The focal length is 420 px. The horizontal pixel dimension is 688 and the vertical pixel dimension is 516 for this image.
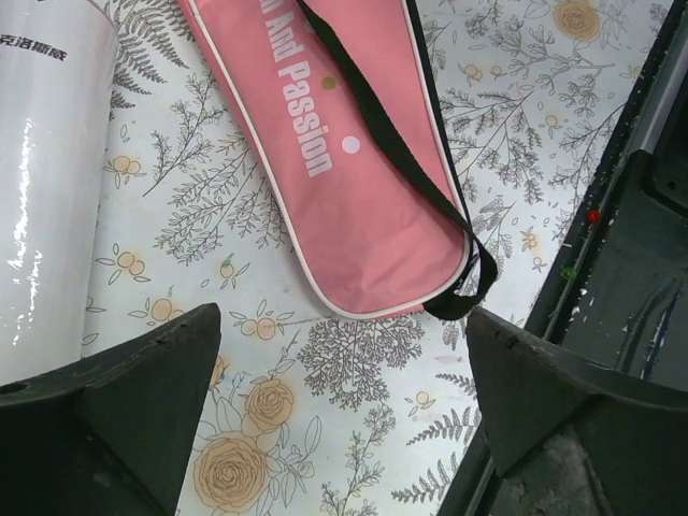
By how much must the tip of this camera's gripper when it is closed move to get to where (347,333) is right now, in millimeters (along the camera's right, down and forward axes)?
(3, 24, 103)

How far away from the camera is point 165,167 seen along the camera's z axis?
0.259 m

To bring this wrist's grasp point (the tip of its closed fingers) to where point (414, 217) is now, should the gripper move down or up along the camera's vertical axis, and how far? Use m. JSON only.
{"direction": "up", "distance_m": 0.044}

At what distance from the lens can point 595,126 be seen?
30.9 centimetres

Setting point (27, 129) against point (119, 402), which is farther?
point (27, 129)

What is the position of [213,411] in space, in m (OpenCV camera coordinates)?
(-0.074, 0.083, 0.233)

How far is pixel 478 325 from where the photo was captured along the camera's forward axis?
133mm

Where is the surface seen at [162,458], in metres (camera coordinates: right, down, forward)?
(-0.046, 0.050, 0.105)

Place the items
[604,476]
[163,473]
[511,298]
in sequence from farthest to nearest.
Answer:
[511,298] → [163,473] → [604,476]

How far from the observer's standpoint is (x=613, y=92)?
318mm

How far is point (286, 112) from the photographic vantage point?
241 millimetres

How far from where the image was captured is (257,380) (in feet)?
0.788

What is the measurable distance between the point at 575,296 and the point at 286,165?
0.208m

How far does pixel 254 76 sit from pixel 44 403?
0.226 meters

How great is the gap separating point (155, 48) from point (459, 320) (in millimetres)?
266

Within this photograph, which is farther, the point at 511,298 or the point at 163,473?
the point at 511,298

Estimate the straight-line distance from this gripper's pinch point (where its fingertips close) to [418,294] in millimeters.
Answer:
91

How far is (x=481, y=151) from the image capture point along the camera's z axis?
29.2cm

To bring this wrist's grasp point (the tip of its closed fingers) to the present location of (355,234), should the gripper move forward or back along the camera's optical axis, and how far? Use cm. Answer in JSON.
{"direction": "forward", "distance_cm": 8.2}

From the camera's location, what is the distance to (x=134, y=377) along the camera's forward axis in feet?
0.296

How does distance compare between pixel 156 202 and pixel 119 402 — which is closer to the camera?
pixel 119 402

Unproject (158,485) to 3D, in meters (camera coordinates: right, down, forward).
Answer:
(-0.046, 0.055, 0.102)

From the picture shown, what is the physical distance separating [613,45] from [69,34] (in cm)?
37.5

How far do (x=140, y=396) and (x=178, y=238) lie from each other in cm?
17.3

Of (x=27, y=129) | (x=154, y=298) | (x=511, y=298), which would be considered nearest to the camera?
(x=27, y=129)

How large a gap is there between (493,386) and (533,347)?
0.023 metres

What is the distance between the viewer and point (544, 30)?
322 mm
